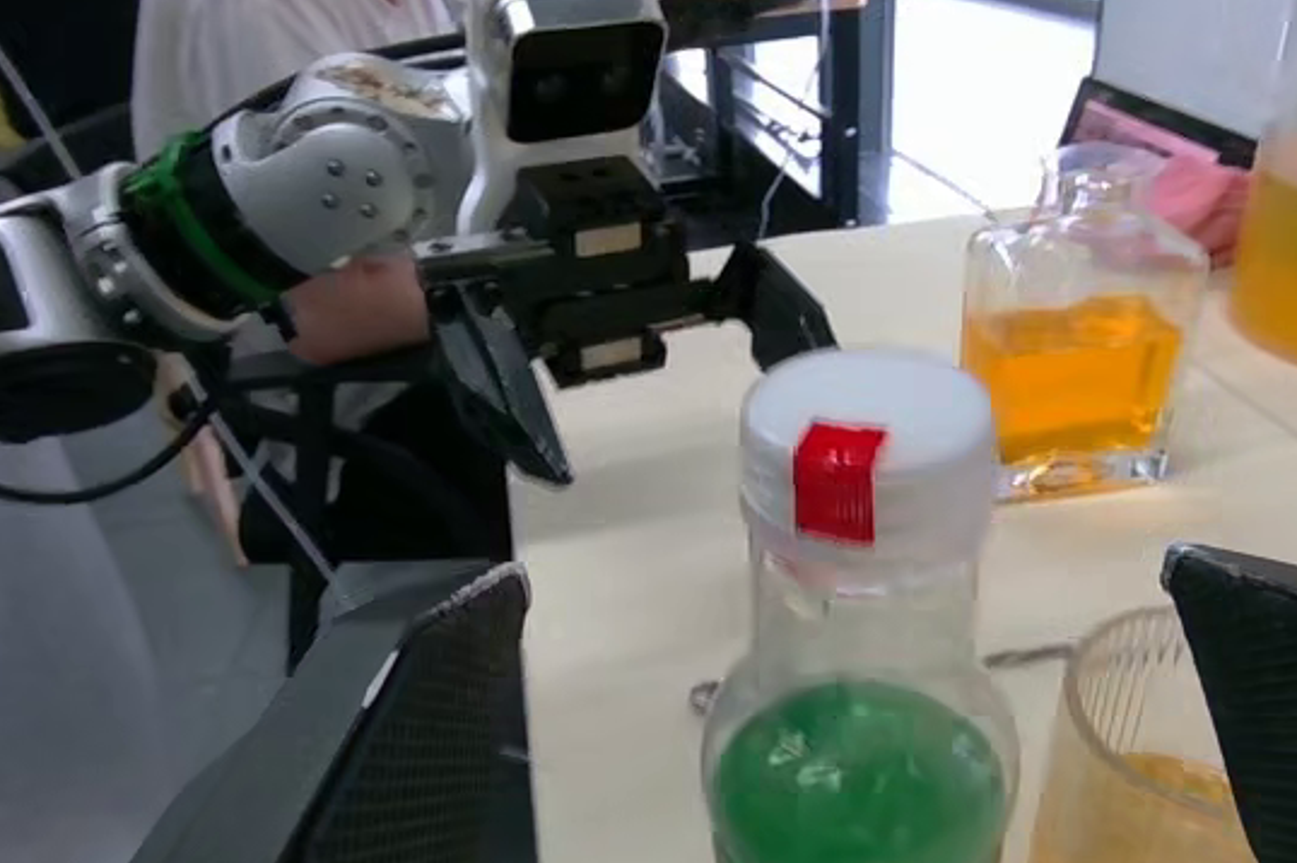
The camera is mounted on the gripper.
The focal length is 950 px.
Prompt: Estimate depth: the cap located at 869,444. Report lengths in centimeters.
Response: 12.9

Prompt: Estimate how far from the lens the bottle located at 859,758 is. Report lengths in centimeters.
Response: 16.1

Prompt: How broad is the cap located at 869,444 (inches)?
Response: 1.4

